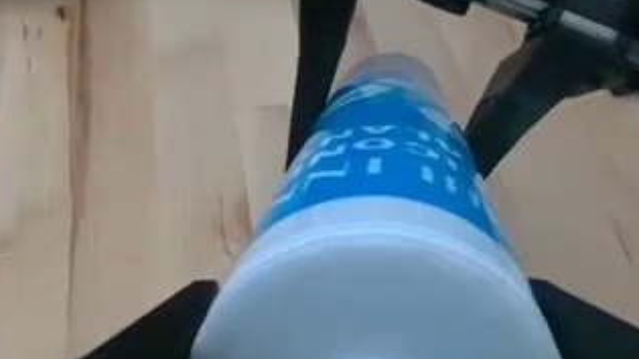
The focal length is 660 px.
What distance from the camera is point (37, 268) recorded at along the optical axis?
324 mm

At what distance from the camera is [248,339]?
79mm

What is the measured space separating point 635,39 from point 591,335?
0.481ft

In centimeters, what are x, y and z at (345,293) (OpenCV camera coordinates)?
(0.3, 1.3, 7.6)

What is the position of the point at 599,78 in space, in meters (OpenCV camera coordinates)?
(0.087, -0.031, 0.205)

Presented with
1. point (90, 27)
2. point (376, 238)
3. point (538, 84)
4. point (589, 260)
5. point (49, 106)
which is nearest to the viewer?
point (376, 238)

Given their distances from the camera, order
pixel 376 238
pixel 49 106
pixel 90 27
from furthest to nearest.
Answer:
pixel 90 27, pixel 49 106, pixel 376 238

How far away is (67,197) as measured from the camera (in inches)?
13.74

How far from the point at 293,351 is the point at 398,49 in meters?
0.360

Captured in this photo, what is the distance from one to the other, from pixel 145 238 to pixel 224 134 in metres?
0.077

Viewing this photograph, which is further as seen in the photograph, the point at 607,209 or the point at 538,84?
the point at 607,209

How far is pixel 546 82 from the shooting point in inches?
8.10

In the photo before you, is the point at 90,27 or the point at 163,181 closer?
the point at 163,181

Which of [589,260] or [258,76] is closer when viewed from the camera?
[589,260]

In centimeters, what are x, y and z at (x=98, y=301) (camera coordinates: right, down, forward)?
(-10.7, 5.9, 31.4)

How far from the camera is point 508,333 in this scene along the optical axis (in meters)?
0.076

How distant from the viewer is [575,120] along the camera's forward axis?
0.389 meters

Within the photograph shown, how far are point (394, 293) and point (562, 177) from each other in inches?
12.35

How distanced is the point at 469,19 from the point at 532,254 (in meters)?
0.178

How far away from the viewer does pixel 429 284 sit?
0.248 ft

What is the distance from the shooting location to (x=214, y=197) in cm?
35.1

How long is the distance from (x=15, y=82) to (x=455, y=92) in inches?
10.50

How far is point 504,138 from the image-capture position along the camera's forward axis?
0.212m
